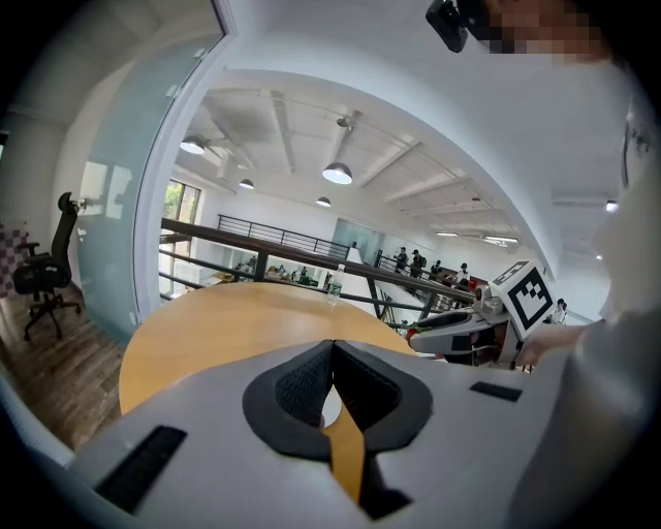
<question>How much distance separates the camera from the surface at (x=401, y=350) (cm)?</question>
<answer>Its depth is about 55.5 centimeters.</answer>
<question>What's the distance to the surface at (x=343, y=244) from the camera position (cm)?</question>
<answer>Depth: 686.3 centimeters.</answer>
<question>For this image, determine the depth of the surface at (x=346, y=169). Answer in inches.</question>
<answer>Depth: 92.0 inches.</answer>
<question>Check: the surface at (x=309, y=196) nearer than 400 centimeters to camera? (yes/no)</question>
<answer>no</answer>
